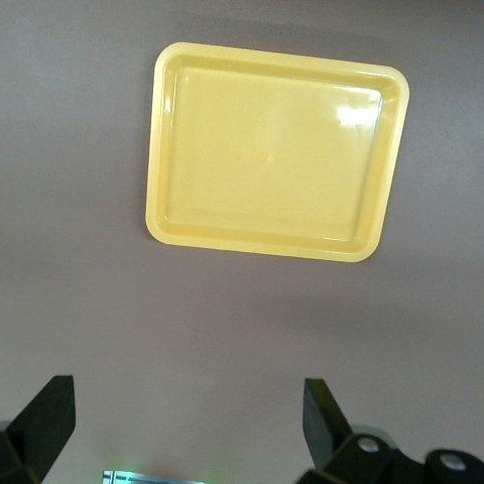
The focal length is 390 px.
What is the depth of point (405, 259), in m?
0.593
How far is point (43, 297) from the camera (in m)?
0.605
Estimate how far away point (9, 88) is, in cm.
52.5
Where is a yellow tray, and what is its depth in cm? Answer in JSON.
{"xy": [274, 146], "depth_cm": 54.9}
